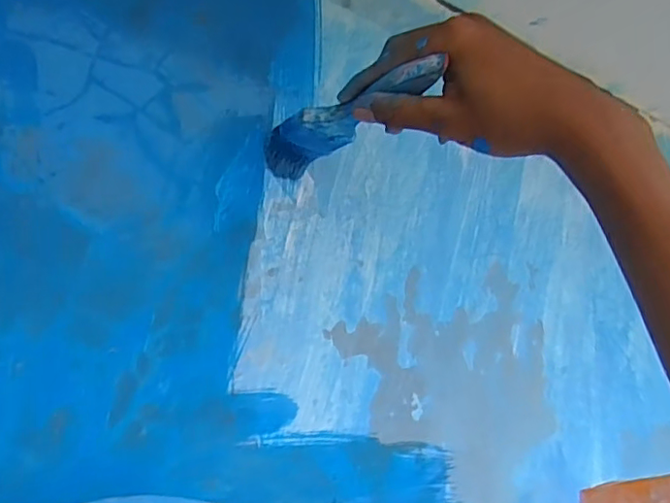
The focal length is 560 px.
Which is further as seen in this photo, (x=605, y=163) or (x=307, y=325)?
(x=307, y=325)

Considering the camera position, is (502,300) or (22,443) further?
(502,300)

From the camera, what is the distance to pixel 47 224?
345mm

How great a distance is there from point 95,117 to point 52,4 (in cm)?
7.3

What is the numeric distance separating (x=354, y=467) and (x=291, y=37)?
364 mm

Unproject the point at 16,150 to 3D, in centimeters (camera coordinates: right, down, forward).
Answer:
(-19.4, -6.2, 33.5)

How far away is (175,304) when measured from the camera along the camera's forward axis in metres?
0.394

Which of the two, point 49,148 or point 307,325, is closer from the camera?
point 49,148

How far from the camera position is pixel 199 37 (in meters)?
0.404

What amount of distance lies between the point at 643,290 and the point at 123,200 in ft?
1.023

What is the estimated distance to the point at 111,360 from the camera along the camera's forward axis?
0.371 metres

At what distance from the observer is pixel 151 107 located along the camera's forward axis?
0.383m

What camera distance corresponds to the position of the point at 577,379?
67.8 centimetres

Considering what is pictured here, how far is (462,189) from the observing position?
0.565 m

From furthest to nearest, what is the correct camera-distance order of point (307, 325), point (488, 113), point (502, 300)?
1. point (502, 300)
2. point (307, 325)
3. point (488, 113)

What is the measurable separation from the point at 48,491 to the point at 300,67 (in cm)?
35.4

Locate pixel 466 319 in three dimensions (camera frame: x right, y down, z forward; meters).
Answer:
(0.131, 0.068, 0.568)

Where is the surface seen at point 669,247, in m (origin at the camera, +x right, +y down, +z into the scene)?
(0.155, -0.002, 0.270)

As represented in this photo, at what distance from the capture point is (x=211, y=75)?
1.342 ft

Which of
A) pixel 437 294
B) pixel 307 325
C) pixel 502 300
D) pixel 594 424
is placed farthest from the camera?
pixel 594 424

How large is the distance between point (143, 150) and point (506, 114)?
0.772ft

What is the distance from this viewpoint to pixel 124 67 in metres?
0.374

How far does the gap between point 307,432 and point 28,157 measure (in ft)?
0.959
